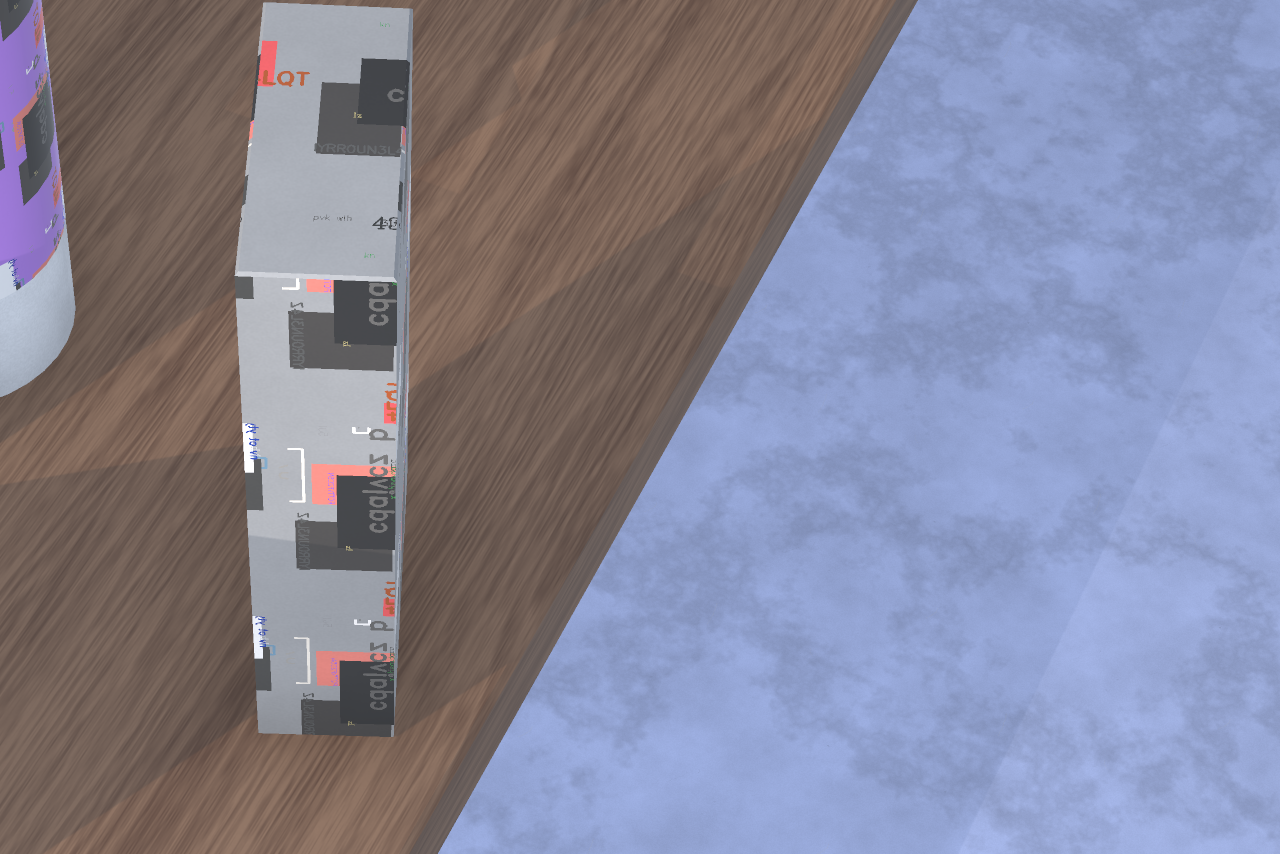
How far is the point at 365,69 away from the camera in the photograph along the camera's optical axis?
0.726 m

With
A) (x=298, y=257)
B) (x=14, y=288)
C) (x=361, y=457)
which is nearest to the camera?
(x=298, y=257)

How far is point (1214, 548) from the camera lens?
2.085m

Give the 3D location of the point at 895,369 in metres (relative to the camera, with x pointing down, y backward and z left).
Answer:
(-0.041, -2.171, -0.182)

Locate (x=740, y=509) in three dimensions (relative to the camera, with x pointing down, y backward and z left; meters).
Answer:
(0.056, -2.079, -0.069)

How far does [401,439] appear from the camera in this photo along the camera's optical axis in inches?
30.94

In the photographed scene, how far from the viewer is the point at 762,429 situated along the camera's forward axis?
2126mm

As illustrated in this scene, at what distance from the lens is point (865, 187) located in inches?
90.04

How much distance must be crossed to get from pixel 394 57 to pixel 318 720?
190mm

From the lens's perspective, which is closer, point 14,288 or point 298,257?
point 298,257

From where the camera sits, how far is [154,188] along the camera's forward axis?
94.8 cm

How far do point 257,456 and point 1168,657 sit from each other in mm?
1374

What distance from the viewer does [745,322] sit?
219.1 centimetres

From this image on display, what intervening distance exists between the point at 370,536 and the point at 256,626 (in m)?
0.049

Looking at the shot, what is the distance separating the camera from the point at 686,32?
3.315 ft

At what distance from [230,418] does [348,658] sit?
12.4cm

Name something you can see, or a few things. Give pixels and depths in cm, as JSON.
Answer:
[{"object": "box", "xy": [326, 362], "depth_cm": 70.4}]

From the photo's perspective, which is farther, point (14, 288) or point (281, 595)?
point (14, 288)
